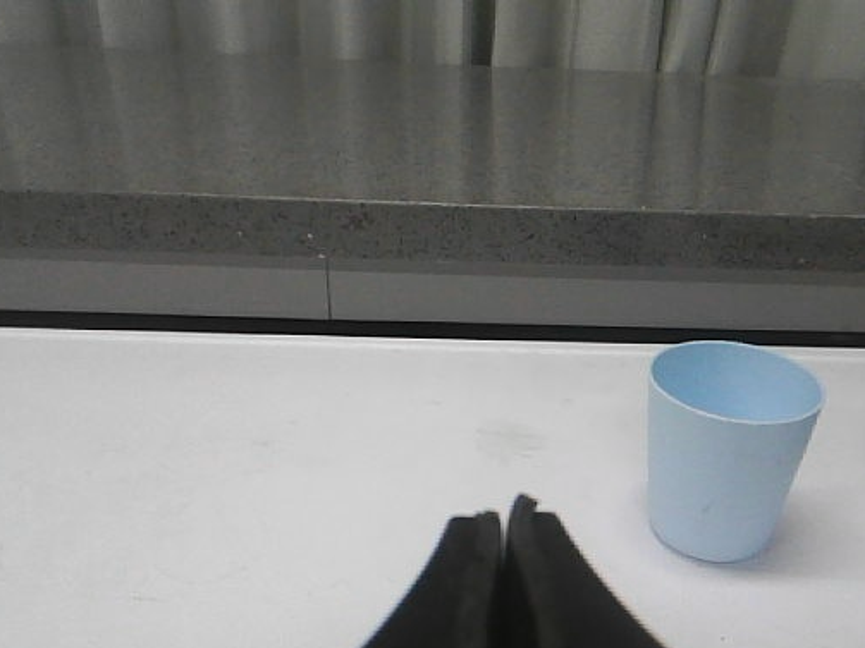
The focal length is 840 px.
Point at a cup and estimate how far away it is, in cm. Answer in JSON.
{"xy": [731, 449], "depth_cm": 34.8}
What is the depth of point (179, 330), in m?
0.578
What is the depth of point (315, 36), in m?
1.096
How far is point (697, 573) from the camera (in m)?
0.380
